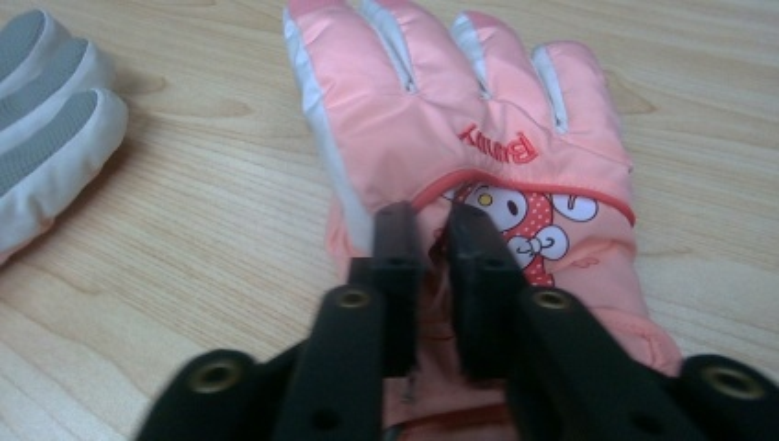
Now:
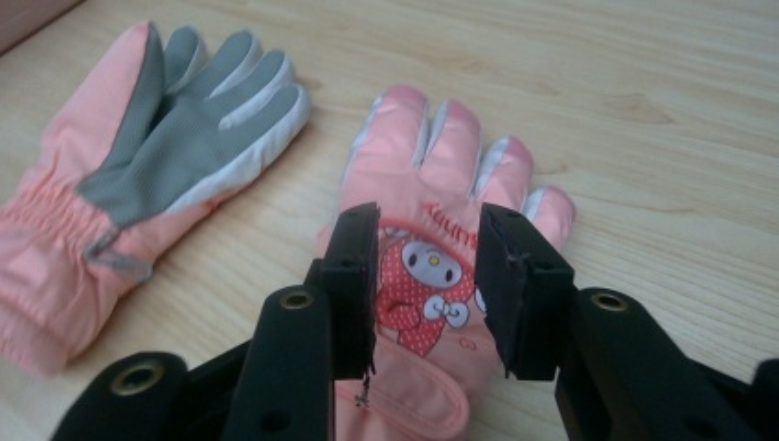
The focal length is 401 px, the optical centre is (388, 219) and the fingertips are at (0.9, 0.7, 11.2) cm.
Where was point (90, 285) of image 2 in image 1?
out of view
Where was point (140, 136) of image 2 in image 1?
out of view
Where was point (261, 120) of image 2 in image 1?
[36, 148]
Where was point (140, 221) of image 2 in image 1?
out of view
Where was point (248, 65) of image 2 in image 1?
[37, 61]
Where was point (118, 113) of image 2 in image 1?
out of view
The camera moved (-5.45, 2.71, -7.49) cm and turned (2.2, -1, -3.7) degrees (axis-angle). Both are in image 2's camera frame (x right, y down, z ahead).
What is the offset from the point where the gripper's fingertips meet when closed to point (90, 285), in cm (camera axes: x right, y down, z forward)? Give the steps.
Match in image 1: out of view, so can't triangulate
Estimated depth ≈ 17.3 cm
Right of the camera ≈ -13.0 cm
Down from the camera ≈ 2.9 cm
From the fingertips = (right, down, depth) − fingertips = (-13.0, 2.9, 17.3) − (0.9, 0.7, 11.2) = (-13.9, 2.2, 6.1) cm
Between the fingers? no
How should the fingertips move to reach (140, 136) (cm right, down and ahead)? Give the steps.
Match in image 1: out of view, so can't triangulate
Estimated depth ≈ 20.2 cm
Right of the camera = (x − centre x) × depth ÷ focal length = (140 − 388) × 20.2 ÷ 401 = -12.5 cm
Down from the camera = (y − centre y) × depth ÷ focal length = (136 − 219) × 20.2 ÷ 401 = -4.2 cm
From the fingertips = (right, down, depth) − fingertips = (-12.5, -4.2, 20.2) − (0.9, 0.7, 11.2) = (-13.4, -4.9, 9.0) cm
Between the fingers? no
